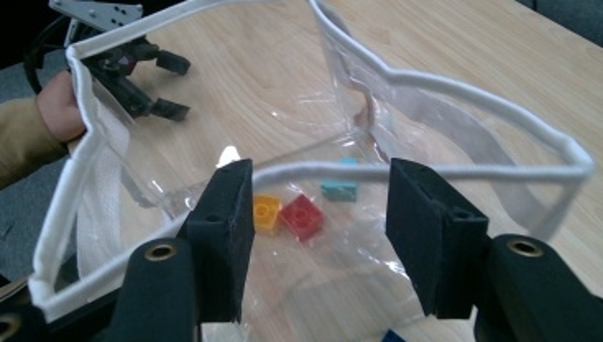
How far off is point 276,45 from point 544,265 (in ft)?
1.53

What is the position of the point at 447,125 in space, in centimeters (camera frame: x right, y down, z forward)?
(8.7, -2.7, 21.3)

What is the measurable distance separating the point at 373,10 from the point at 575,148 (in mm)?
420

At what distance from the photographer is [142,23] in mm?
267

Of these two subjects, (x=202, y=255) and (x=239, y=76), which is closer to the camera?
(x=202, y=255)

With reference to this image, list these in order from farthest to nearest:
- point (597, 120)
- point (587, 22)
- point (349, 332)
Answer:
point (587, 22)
point (597, 120)
point (349, 332)

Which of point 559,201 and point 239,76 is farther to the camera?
point 239,76

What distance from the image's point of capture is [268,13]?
1.701ft

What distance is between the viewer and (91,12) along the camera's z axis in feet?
1.07

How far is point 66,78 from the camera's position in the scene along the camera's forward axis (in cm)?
40.3

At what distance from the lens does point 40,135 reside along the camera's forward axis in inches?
15.77

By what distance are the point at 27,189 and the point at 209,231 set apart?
4.705 ft

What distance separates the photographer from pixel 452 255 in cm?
7.3

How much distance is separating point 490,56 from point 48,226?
1.548 feet

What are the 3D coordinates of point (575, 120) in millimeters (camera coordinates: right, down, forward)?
(289, -53, 381)

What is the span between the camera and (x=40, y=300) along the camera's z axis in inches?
4.23

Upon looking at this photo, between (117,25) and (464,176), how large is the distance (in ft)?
1.15

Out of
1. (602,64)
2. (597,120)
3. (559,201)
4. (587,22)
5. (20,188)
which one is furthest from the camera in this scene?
(587,22)

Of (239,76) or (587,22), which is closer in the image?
(239,76)

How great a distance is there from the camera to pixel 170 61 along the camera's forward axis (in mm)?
451

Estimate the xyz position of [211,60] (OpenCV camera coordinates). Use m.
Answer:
(-0.124, -0.152, 0.482)

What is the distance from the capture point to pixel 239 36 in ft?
1.64

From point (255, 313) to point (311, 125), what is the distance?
0.681ft
